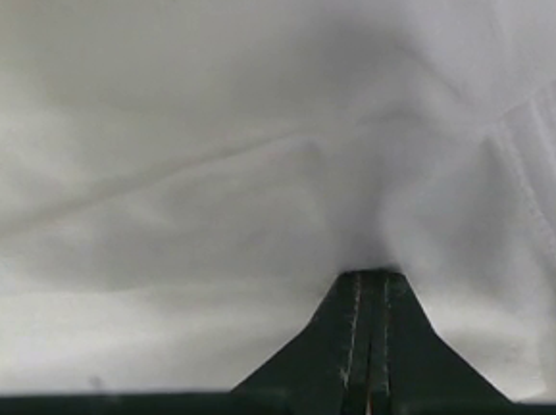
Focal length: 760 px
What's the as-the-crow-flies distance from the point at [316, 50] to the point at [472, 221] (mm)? Just about 42 mm.
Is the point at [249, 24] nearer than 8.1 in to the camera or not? Yes.
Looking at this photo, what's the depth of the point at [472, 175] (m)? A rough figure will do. Its depth is about 0.12 m.
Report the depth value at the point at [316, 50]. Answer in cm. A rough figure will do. I'd estimate 11 cm.
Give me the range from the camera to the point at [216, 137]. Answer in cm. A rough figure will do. Close to 12 cm.
